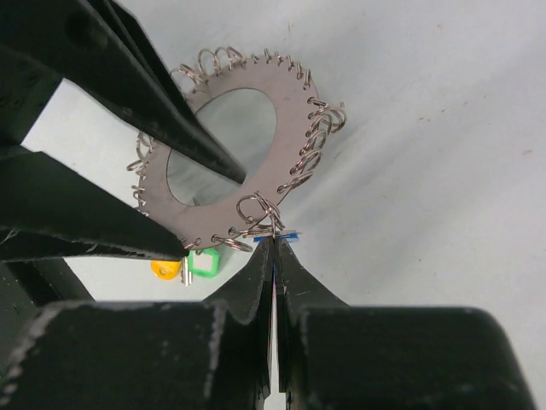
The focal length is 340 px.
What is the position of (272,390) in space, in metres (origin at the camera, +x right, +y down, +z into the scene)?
(-0.001, 0.054, 0.098)

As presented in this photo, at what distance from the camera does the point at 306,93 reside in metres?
0.188

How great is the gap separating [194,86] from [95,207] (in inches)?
5.72

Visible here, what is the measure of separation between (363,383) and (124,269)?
271 mm

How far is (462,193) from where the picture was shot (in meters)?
0.239

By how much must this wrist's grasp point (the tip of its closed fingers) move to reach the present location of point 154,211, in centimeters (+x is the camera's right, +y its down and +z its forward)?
(-7.4, -1.4, 5.6)

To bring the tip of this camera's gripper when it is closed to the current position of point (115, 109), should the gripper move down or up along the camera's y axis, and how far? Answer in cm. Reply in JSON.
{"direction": "up", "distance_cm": 4.6}

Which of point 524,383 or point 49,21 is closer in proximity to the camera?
point 524,383

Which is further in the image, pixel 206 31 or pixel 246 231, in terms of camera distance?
pixel 206 31

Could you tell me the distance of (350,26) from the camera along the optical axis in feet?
0.807

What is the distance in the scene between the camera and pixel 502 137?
0.236 m

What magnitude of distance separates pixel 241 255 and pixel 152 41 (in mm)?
183

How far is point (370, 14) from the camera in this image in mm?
244

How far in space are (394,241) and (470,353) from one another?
224mm

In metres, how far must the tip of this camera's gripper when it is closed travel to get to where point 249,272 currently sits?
0.047

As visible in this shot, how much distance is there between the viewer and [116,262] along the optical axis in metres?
0.267

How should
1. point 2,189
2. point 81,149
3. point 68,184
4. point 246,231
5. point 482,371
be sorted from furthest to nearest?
point 81,149
point 246,231
point 68,184
point 2,189
point 482,371

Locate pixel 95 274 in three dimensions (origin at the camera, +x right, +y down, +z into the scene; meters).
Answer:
(-0.148, 0.055, 0.269)

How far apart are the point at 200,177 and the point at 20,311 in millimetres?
190

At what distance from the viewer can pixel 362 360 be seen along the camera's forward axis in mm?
31

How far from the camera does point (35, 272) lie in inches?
11.13

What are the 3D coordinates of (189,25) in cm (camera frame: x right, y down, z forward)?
(-6.8, -14.2, 25.8)

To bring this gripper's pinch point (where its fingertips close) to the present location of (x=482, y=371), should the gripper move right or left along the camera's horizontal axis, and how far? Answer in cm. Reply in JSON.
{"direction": "right", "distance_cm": 2.0}

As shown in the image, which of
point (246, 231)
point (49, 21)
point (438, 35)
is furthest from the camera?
point (438, 35)

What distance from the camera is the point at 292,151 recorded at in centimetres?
17.9

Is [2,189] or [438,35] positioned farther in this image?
[438,35]

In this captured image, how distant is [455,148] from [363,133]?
6.7 cm
